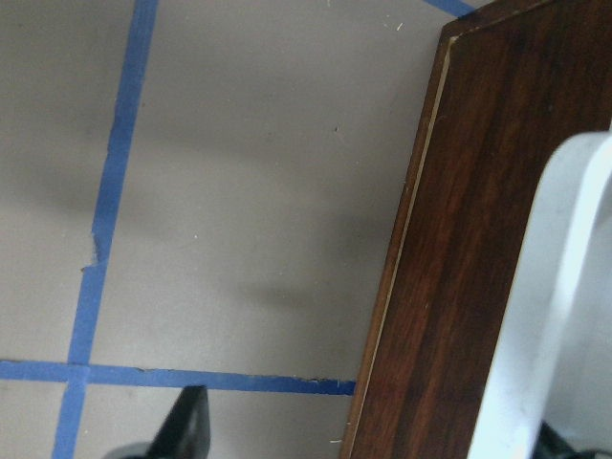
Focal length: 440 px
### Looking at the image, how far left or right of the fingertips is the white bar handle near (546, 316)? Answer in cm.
5.7 to the right

